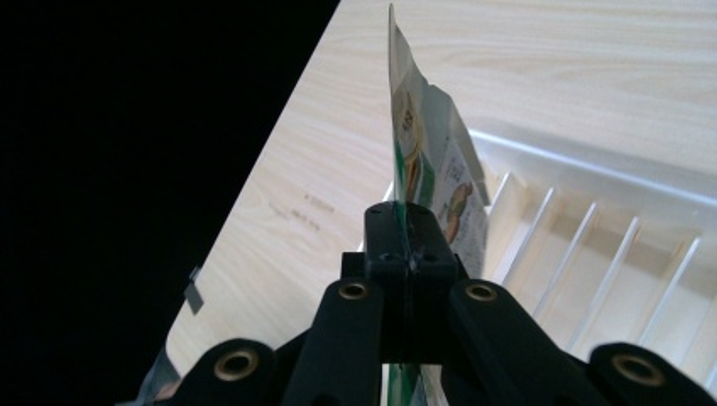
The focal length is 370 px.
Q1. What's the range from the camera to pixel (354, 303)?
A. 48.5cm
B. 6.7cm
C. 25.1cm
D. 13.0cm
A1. B

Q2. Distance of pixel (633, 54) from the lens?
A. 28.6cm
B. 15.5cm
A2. A

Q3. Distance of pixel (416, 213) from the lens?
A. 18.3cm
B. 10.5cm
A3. B

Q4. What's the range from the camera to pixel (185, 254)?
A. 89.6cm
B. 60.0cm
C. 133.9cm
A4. B

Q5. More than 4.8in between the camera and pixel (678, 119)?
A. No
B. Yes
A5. B

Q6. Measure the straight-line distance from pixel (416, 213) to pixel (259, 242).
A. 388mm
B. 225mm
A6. A

